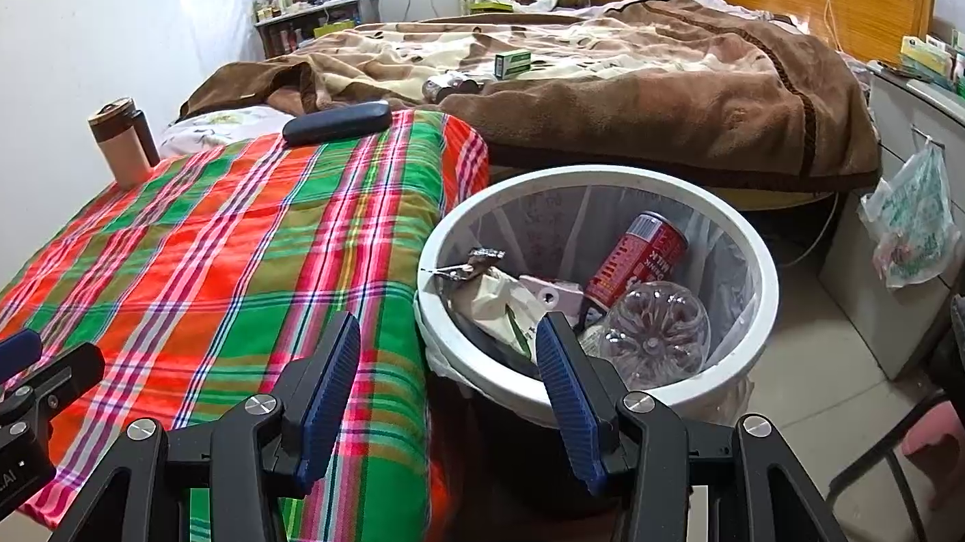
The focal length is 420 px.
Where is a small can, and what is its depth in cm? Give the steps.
Location: (450, 85)
Opposite edges: (423, 93), (474, 80)
Span in the image = sqrt((474 - 423)**2 + (93 - 80)**2) = 53 px
Physical span ~ 11.0 cm
Depth = focal length * physical span / span in the image = 420 * 11.0 / 53 = 87.2 cm
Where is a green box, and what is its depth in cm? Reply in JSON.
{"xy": [513, 63], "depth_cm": 89.7}
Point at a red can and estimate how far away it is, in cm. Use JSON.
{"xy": [642, 254], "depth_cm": 29.1}
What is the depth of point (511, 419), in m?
0.217
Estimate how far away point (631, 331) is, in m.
0.207
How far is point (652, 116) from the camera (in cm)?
64.4
